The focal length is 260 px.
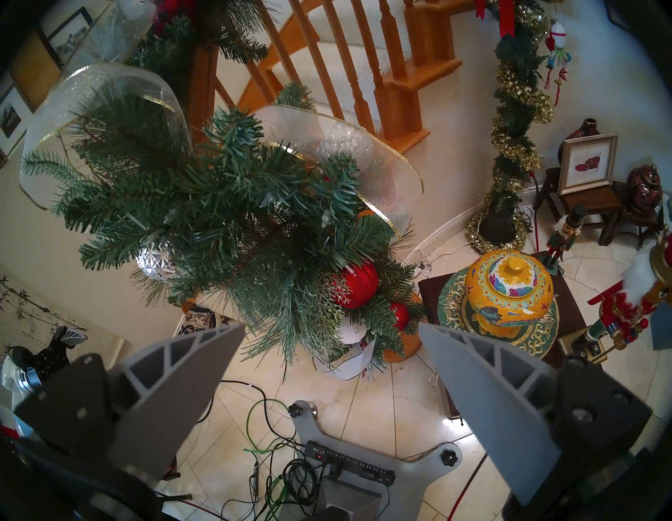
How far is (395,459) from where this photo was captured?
2.949ft

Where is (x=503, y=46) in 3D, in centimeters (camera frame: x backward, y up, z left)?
(-60.7, 63.4, -51.3)

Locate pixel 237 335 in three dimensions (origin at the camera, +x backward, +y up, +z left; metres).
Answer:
(-0.101, -0.031, 0.038)

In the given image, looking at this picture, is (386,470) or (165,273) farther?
(386,470)

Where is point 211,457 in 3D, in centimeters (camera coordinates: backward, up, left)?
(-121.7, -109.6, 66.0)

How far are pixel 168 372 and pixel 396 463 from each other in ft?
3.82

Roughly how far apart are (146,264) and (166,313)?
61.90 inches

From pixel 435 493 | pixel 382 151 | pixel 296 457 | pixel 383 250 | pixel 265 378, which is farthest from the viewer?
pixel 265 378

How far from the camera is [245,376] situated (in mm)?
1435

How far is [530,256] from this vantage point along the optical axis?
1.384 ft

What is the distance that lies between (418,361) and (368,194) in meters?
1.12

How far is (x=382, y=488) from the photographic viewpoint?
0.84 meters

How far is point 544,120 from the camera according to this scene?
0.68m

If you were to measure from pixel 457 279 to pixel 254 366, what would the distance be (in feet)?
4.19

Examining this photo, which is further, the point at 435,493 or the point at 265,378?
the point at 265,378

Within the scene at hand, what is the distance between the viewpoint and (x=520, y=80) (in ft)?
2.13

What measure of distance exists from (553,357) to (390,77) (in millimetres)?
895

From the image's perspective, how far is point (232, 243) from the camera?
0.26 metres

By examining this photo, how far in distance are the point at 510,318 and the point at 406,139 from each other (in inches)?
28.68

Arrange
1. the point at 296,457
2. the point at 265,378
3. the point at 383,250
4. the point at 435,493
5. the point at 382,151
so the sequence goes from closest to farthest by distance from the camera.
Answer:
the point at 382,151 → the point at 383,250 → the point at 435,493 → the point at 296,457 → the point at 265,378

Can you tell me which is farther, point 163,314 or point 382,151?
point 163,314

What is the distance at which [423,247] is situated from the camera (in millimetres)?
1403

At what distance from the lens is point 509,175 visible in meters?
0.95
